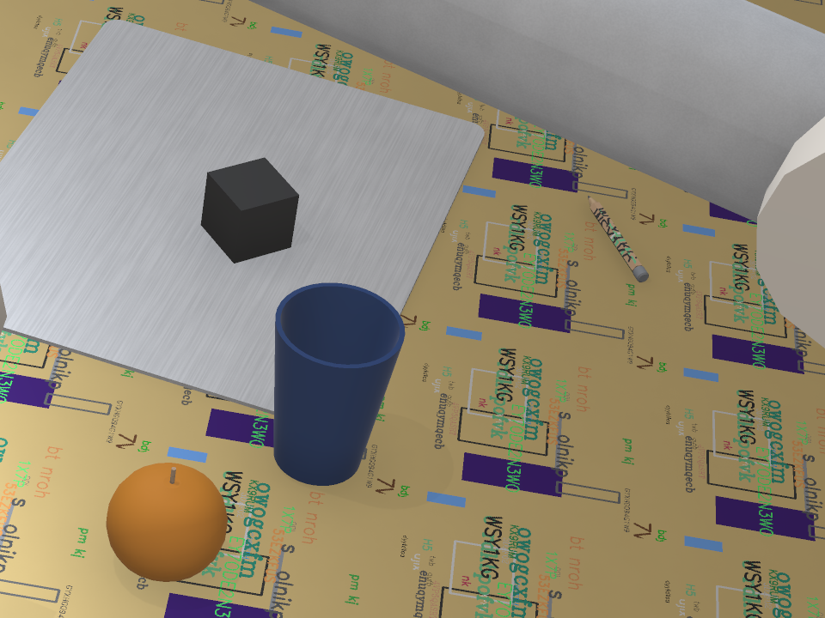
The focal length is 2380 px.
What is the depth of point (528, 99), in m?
0.86
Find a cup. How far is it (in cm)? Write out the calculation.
Position in the image: (327, 393)
Endpoints: (337, 484), (340, 284)
Size in pixels = √((340 - 337)² + (484 - 284)²) = 200 px
Physical size ≈ 11.5 cm
Distance = focal length × physical size / size in pixels = 2380 × 11.5 / 200 = 136.8 cm
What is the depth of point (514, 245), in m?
1.56
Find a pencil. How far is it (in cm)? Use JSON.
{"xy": [618, 240], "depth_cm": 156.6}
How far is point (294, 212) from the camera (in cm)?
149.6
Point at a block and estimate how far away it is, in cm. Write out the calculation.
Position in the image: (249, 209)
Endpoints: (238, 165), (262, 255)
Size in pixels = √((262 - 238)² + (255 - 165)²) = 93 px
Physical size ≈ 5.9 cm
Distance = focal length × physical size / size in pixels = 2380 × 5.9 / 93 = 151.0 cm
